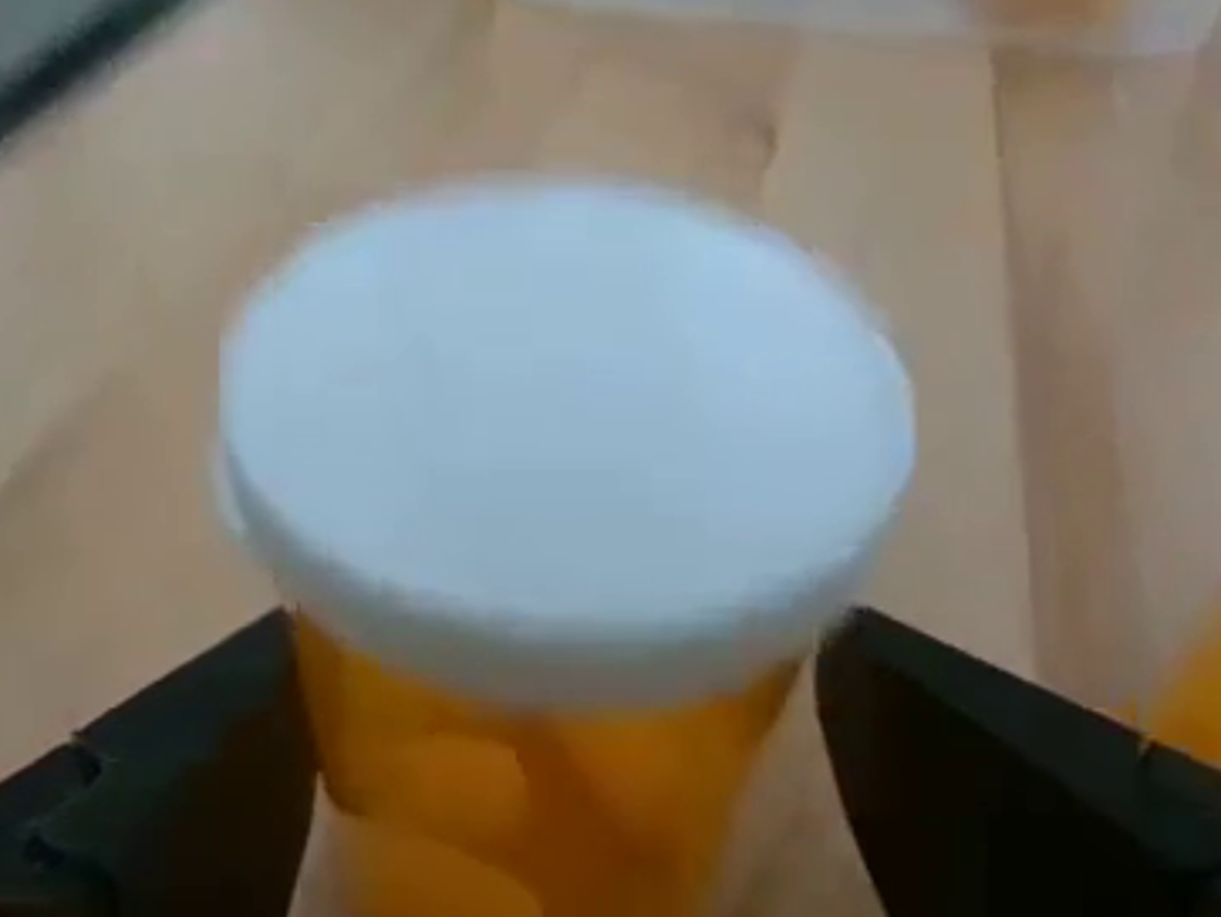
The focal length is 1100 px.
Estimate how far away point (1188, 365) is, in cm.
18.0
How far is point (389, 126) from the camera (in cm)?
23.5
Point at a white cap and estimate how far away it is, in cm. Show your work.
Pixel: (568, 429)
Edges: (225, 431), (913, 458)
Span in the image = √((913 - 225)² + (458 - 431)²) = 689 px
Actual span ≈ 4.4 cm
Depth = focal length × actual span / span in the image = 1100 × 4.4 / 689 = 7.0 cm
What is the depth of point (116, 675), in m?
0.135
